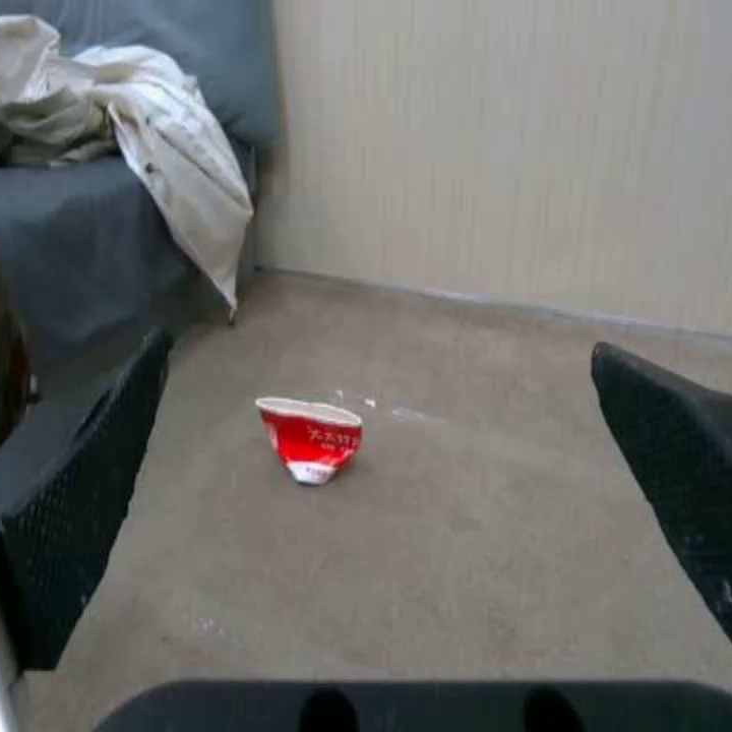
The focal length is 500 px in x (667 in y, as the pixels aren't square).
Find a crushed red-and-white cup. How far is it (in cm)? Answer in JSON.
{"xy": [314, 438], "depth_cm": 70.0}
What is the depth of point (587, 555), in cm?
59.0
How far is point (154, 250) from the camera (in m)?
0.899
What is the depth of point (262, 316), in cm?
113.1
